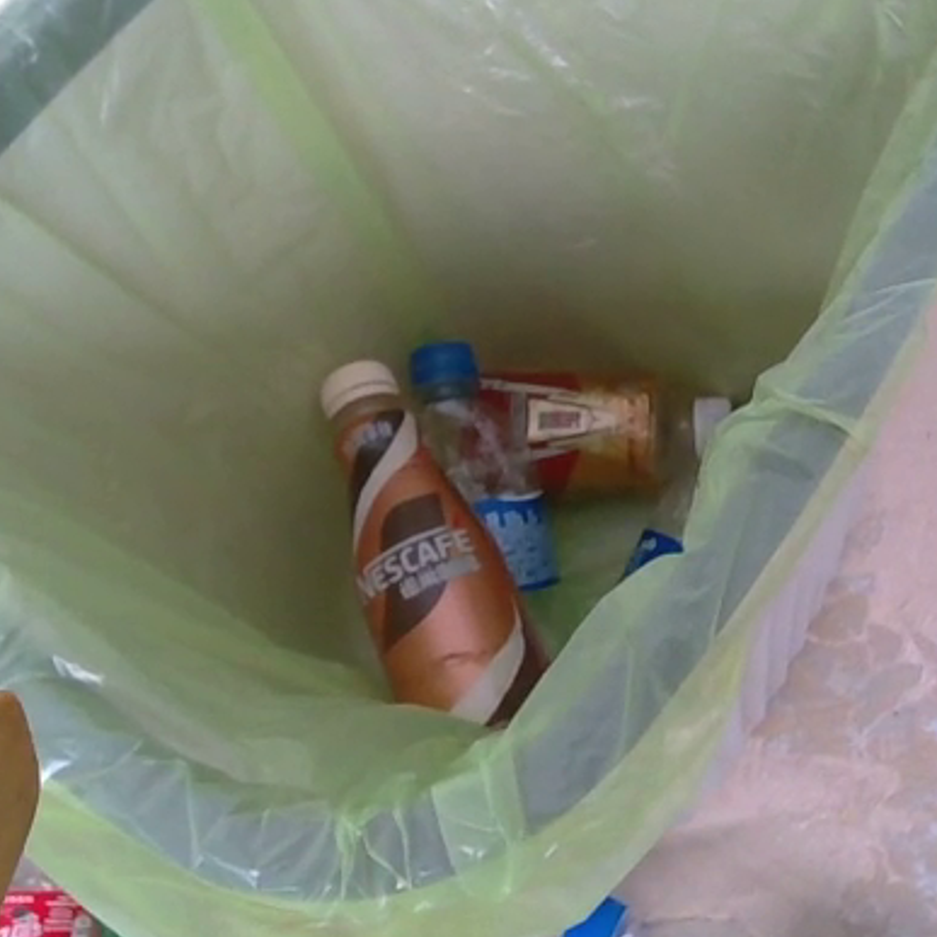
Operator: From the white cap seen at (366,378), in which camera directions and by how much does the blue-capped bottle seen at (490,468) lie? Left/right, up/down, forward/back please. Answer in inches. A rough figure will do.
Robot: 2 inches to the right, 2 inches down, 1 inch forward
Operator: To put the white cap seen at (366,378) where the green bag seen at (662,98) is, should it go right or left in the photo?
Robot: right
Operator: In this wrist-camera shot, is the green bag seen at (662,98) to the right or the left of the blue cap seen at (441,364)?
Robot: right
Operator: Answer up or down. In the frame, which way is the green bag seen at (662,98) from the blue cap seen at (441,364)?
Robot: up
